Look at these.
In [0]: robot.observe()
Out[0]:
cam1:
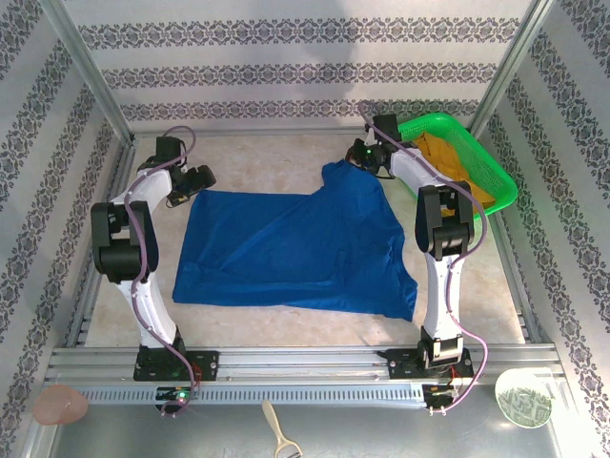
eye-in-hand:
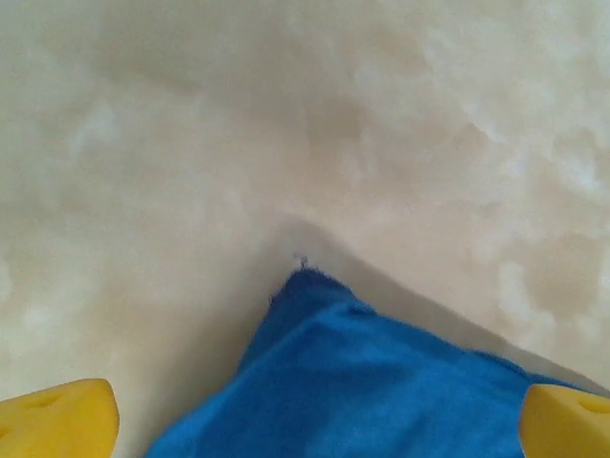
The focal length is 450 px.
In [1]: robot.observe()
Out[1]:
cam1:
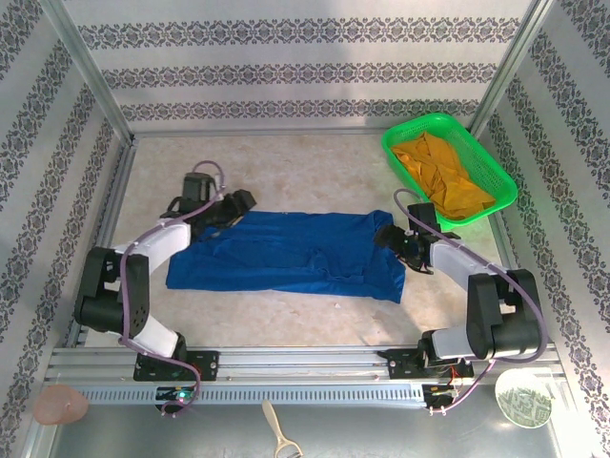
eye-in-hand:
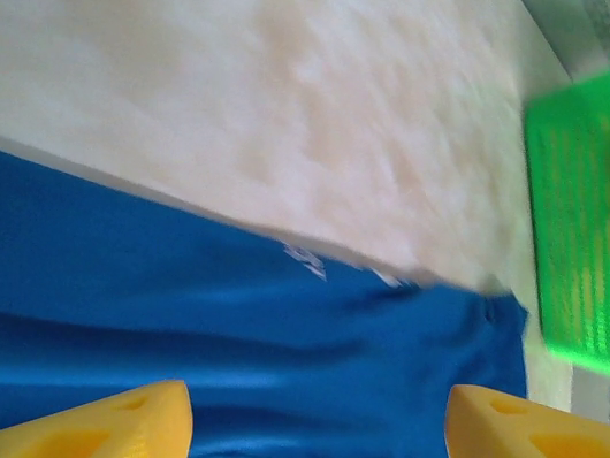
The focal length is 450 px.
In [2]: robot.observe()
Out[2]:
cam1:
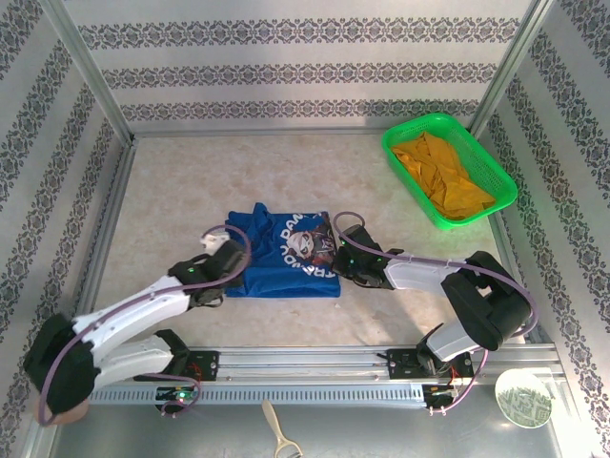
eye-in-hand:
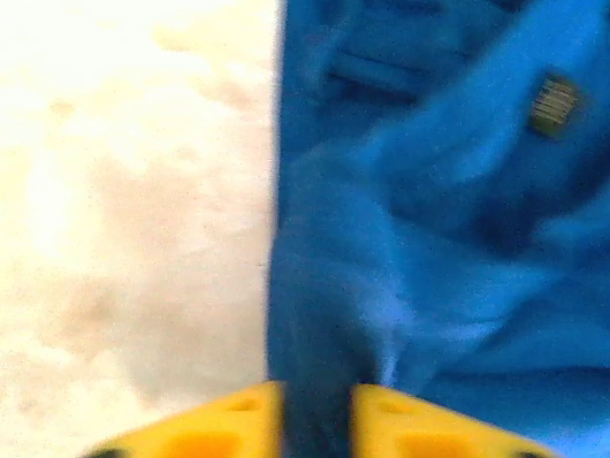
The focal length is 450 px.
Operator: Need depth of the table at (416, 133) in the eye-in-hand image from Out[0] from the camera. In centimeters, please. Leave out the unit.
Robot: 16.2
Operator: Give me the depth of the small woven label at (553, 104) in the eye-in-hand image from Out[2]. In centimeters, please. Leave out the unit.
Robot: 16.2
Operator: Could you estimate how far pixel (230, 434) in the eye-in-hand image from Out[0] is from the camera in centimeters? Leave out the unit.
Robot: 14.1
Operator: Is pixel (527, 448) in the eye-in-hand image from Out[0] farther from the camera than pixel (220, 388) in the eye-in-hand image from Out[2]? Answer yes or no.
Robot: No
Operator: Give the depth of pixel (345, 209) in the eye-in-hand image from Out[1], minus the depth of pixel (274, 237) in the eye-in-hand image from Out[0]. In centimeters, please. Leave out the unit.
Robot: 11.9
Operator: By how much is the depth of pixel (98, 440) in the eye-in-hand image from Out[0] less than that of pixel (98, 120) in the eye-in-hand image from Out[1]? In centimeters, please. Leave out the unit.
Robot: 7.9
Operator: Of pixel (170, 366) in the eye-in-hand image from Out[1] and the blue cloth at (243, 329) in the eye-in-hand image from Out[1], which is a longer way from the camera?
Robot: blue cloth at (243, 329) in the eye-in-hand image from Out[1]
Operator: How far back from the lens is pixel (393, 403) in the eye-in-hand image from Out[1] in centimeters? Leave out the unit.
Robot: 28.6
